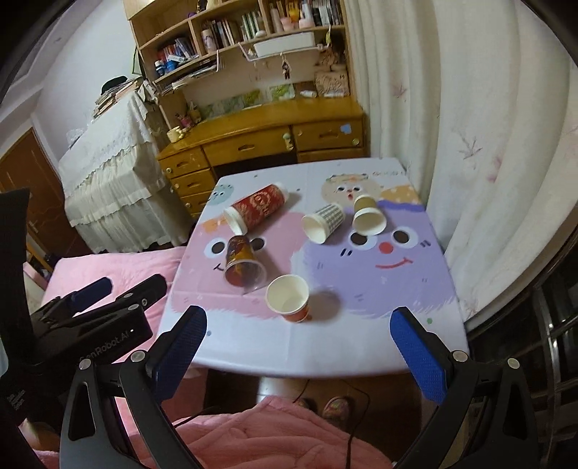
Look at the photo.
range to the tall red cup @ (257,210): 57.4 centimetres.
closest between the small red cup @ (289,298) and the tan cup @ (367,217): The small red cup.
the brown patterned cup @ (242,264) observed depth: 46.9 centimetres.
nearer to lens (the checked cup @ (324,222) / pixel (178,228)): The checked cup @ (324,222).
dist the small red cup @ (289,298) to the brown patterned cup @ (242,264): 13.1 centimetres.
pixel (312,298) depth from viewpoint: 45.4 centimetres.
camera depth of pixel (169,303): 50.9 centimetres.
